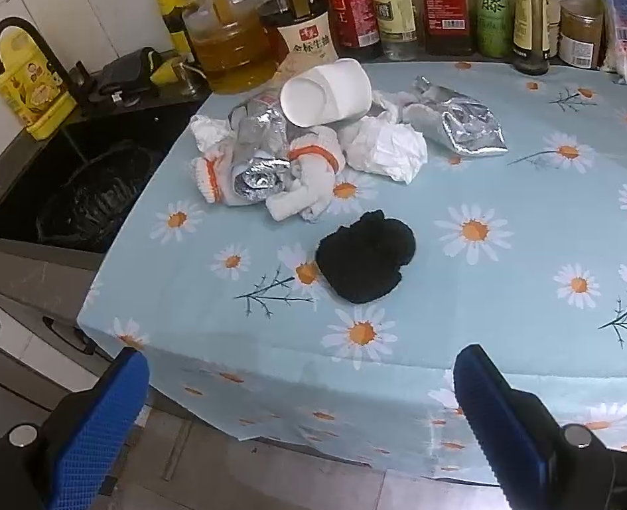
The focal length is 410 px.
Please tell me the depth of the black wad @ x=366, y=255 as seen from the camera. In mm, please. Just the number.
=> 295
What's the depth of the cup @ x=326, y=92 in this frame, in mm? Just the number.
=> 371
i need the depth for pixel x=415, y=153
In mm, please. Just the number.
=> 356
